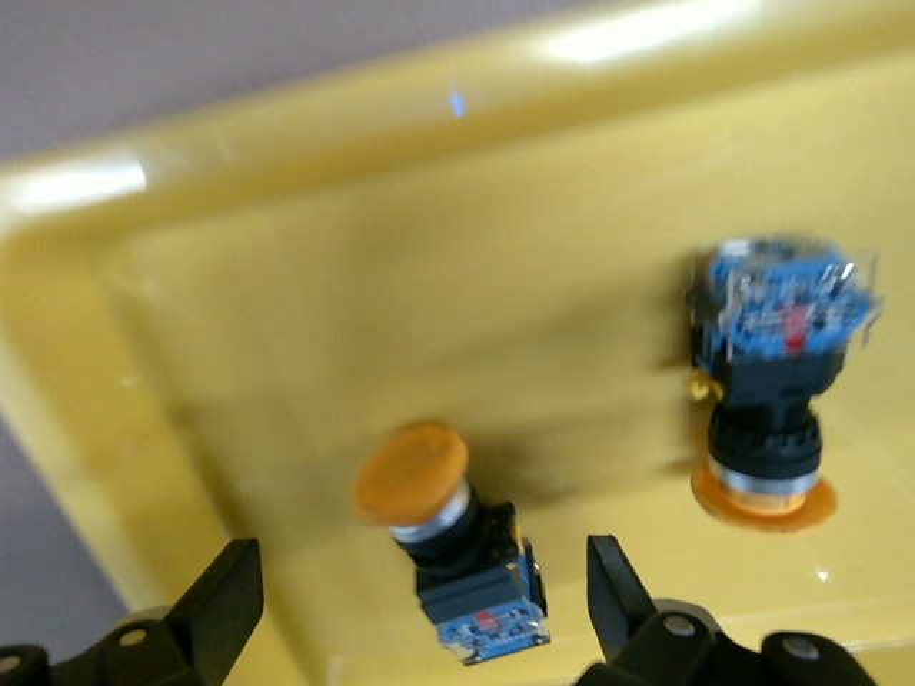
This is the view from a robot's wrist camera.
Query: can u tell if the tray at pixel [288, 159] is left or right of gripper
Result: Hmm, left.
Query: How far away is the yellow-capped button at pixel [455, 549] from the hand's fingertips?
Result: About 10 millimetres.
